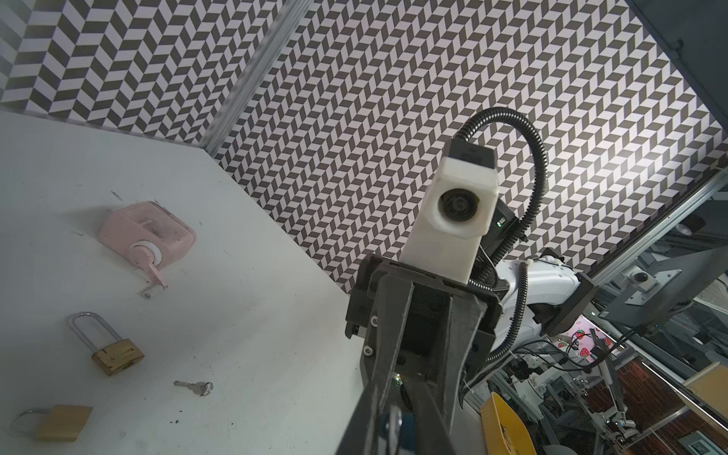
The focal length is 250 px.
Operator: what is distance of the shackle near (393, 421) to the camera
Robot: Roughly 3.3 inches from the viewpoint.
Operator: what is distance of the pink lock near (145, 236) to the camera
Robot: Roughly 13.1 inches from the viewpoint.
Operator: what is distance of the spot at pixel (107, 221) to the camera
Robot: Roughly 12.8 inches from the viewpoint.
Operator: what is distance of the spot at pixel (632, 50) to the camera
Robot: Roughly 23.3 inches from the viewpoint.
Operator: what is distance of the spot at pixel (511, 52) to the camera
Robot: Roughly 24.4 inches from the viewpoint.
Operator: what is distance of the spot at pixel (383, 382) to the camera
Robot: Roughly 4.4 inches from the viewpoint.
